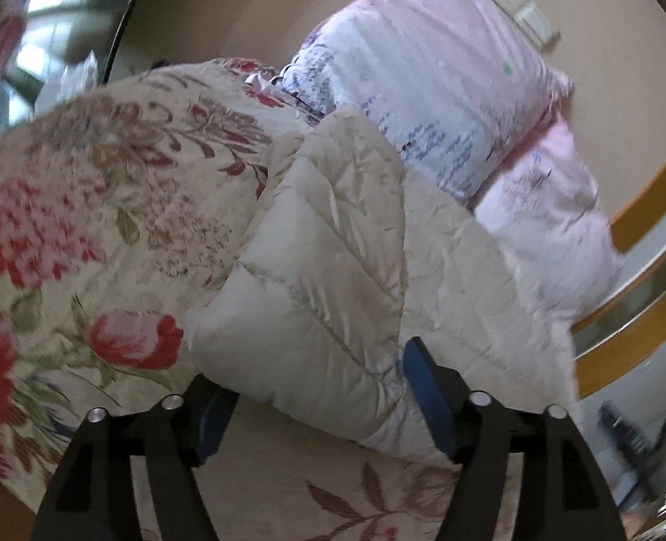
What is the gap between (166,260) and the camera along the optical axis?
0.134 m

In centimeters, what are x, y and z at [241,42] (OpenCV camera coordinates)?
(-19.0, -48.3, 43.4)

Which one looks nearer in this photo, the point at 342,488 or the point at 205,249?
the point at 342,488

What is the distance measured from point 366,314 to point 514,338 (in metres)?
0.154

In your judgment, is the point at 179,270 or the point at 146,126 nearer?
the point at 179,270

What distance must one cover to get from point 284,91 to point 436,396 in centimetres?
44.2

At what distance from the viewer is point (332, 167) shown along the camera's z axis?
5.94 inches

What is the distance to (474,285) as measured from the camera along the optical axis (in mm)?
197

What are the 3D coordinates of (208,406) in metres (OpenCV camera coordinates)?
(-0.037, 0.040, 0.072)

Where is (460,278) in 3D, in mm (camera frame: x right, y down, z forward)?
(92, 6, 191)

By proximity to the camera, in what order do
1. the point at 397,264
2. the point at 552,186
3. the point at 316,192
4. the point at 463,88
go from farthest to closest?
the point at 552,186, the point at 463,88, the point at 397,264, the point at 316,192

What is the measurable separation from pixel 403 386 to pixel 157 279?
0.418 ft

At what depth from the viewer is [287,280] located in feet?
0.289

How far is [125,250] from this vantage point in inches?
4.69

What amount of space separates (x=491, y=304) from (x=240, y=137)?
10.66 inches

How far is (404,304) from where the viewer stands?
144 mm

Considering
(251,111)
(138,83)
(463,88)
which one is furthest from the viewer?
(463,88)

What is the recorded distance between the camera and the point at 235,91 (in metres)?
0.304

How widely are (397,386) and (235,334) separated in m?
0.071

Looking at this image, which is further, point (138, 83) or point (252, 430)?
point (138, 83)

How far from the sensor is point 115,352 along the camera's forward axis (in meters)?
0.093

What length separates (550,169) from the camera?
1.343 feet
